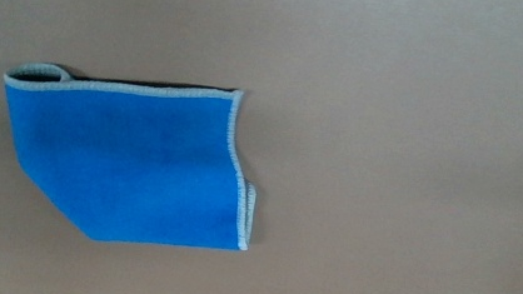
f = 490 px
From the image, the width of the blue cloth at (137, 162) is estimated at 17.0 centimetres.
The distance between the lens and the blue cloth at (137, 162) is 36.0 centimetres.
